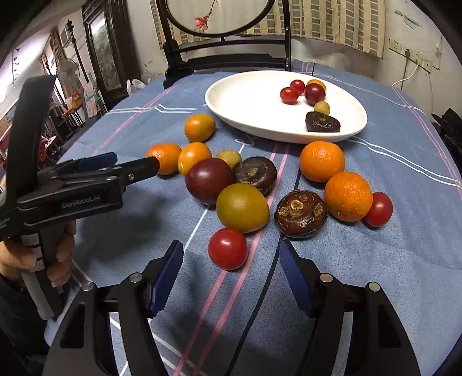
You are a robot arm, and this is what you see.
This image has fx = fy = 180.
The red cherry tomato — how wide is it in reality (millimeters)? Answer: ~28 mm
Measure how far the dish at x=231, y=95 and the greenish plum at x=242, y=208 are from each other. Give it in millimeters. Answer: ~244 mm
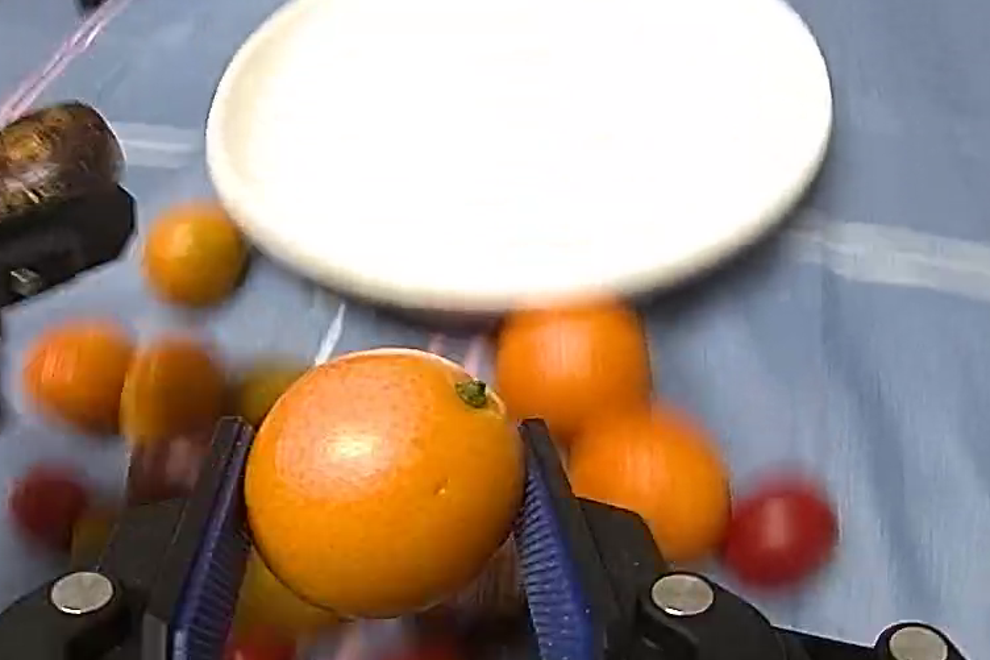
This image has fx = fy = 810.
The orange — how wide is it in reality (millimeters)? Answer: ~37 mm
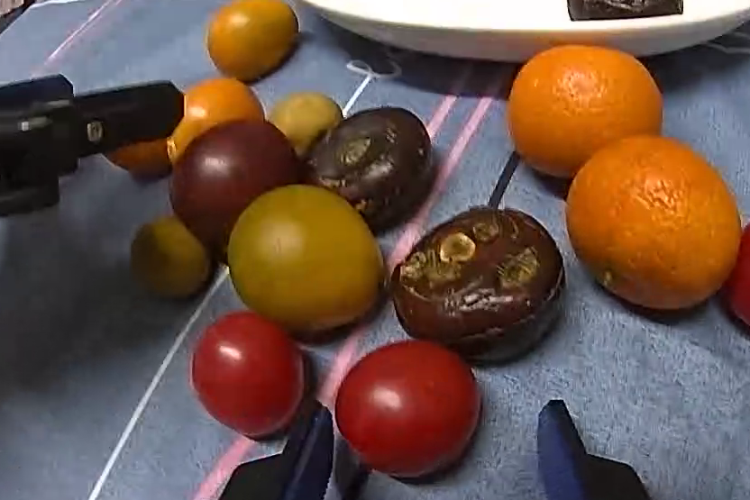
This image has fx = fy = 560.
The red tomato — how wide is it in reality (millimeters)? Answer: ~30 mm
